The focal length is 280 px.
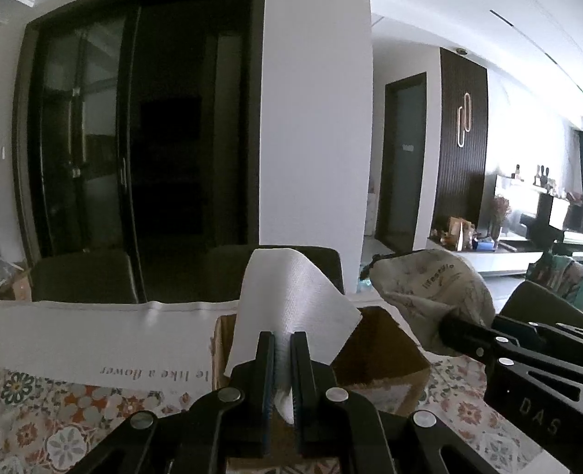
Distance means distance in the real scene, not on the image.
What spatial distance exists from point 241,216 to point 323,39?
111.1 centimetres

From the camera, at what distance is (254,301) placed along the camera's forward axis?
0.492 feet

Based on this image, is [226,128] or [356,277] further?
[356,277]

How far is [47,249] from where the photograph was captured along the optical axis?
1.38 metres

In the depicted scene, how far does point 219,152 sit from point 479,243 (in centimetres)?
239.8

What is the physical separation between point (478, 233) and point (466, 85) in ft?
5.07

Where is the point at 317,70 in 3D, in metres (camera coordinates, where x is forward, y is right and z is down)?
(1.302, 0.141, -0.875)

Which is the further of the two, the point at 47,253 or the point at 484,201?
the point at 484,201

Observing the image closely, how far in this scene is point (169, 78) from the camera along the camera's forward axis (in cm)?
131.5

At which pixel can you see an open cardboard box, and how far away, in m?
(382, 361), 0.368 m

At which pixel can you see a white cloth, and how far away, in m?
(285, 301), 0.148 m

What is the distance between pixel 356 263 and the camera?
1671 mm

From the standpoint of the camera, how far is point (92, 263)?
646 millimetres

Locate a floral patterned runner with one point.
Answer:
[8, 421]

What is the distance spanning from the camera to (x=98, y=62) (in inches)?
44.89

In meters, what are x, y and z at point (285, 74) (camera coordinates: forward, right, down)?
(1.281, -0.022, -0.836)

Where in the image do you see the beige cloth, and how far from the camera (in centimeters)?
[438,290], 16.6 centimeters

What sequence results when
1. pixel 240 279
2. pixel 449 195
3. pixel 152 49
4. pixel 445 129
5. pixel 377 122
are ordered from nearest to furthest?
pixel 240 279 < pixel 152 49 < pixel 445 129 < pixel 449 195 < pixel 377 122

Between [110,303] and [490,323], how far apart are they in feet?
2.56

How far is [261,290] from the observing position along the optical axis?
154 mm

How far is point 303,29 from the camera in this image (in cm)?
121.4
